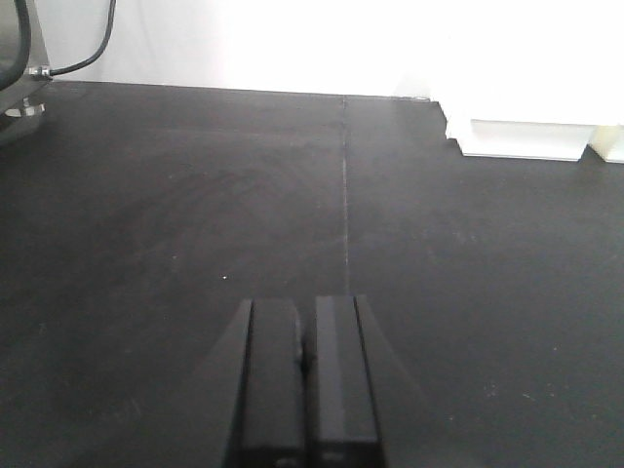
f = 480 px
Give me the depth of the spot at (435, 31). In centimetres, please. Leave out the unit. 67.8
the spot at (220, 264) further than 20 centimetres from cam yes
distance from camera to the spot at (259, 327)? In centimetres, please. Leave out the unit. 9.8
